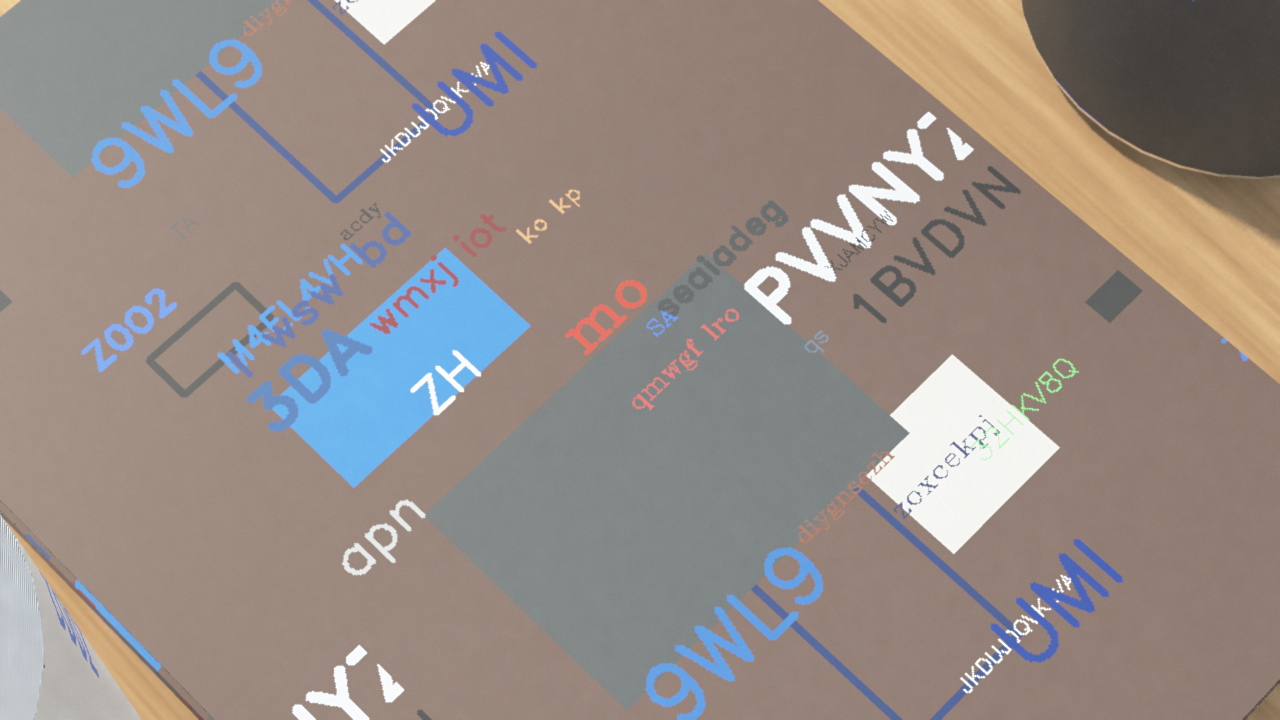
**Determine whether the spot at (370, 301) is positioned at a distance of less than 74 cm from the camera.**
yes

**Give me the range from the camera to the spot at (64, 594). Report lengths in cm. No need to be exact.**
42

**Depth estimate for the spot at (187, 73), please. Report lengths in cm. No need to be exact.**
44

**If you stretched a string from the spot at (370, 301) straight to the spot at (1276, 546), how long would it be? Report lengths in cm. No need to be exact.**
15

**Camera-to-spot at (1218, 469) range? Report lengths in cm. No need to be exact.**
41

